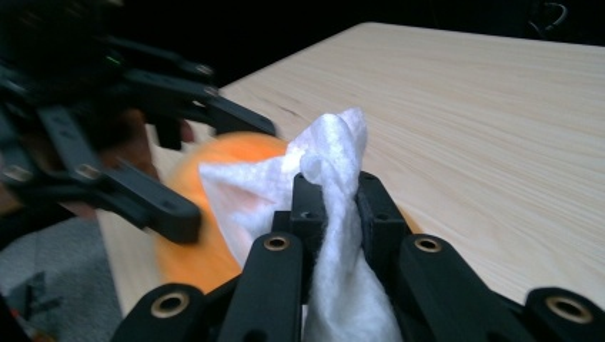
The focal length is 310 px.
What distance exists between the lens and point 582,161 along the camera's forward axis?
25.7cm

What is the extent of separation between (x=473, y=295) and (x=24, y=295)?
1567mm

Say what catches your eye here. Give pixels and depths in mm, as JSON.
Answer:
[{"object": "crumpled white wipe", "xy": [336, 235], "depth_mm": 77}]

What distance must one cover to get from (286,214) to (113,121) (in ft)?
0.468

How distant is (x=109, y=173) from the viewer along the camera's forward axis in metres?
0.108

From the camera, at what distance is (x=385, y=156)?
0.315 metres

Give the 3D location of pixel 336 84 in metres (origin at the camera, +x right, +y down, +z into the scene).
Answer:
(0.051, -0.130, 0.467)

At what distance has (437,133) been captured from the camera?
32.7 centimetres

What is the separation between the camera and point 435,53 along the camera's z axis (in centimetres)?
47.8

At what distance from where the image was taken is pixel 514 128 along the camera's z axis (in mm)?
306

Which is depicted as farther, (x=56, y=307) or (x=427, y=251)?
(x=56, y=307)

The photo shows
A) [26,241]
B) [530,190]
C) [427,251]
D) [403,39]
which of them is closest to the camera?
[427,251]

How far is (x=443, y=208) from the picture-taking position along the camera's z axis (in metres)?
0.250

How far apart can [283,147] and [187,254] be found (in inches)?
2.18

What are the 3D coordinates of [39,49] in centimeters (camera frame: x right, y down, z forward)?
(-12.0, -5.6, 14.1)

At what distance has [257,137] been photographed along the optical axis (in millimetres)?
137

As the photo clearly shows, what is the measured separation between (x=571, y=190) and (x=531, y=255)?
7.7 cm

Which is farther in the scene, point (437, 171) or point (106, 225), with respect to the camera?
point (106, 225)
